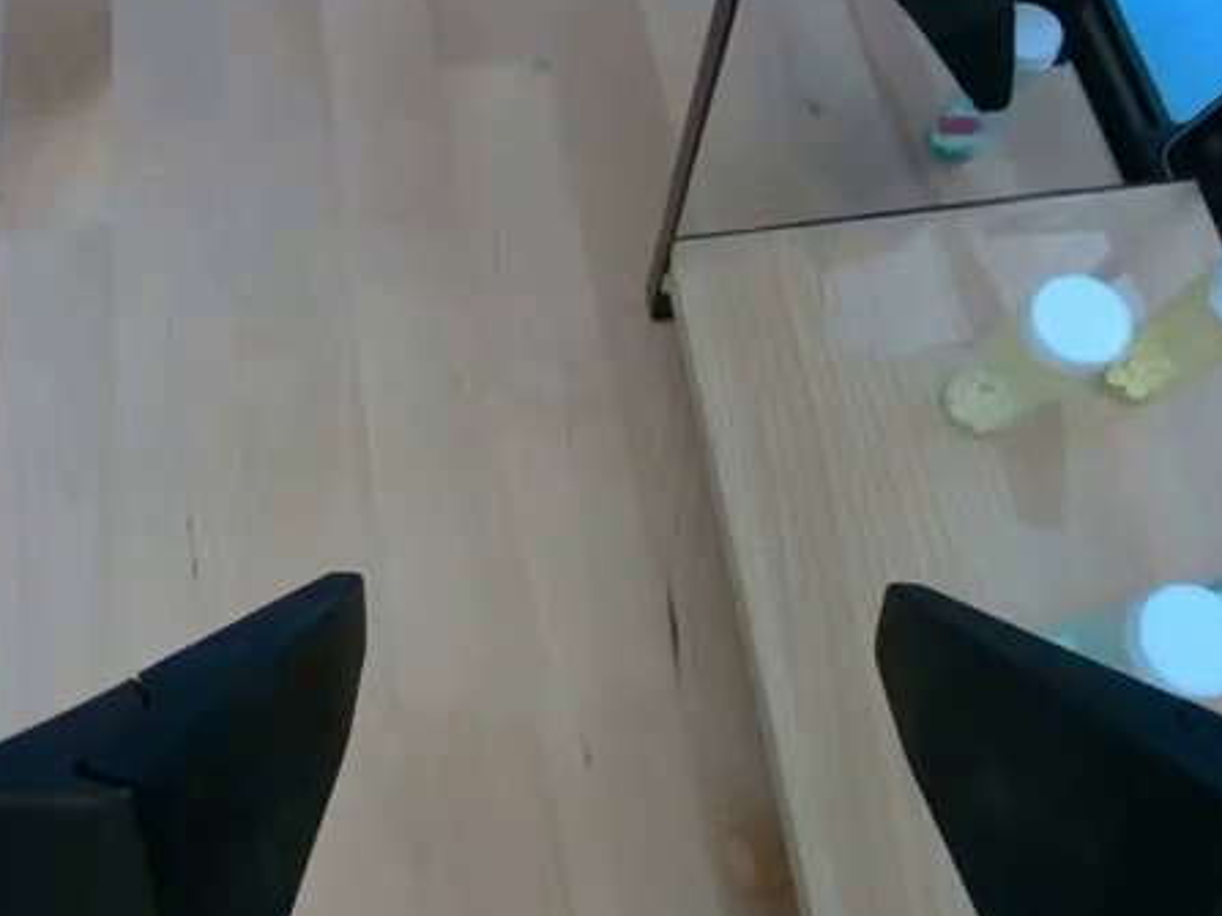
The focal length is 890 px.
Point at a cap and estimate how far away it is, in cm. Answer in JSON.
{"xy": [1187, 638], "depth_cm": 20.6}
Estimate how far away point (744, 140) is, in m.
0.38
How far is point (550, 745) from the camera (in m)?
0.30
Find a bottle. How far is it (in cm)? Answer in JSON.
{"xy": [1062, 340], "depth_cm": 23.0}
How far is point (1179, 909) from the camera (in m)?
0.06
